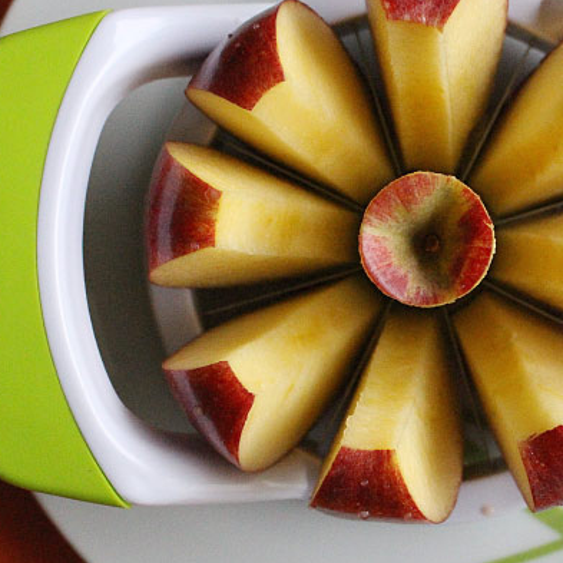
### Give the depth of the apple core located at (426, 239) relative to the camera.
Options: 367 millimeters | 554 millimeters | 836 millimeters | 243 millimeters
243 millimeters

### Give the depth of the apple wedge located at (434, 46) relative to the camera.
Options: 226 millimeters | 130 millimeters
226 millimeters

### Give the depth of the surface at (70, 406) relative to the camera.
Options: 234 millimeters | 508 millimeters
234 millimeters

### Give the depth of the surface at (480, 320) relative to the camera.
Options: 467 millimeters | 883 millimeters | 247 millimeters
247 millimeters

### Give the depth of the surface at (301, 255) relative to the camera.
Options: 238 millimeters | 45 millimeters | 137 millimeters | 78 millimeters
238 millimeters

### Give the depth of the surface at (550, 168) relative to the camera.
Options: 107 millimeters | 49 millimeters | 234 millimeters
234 millimeters

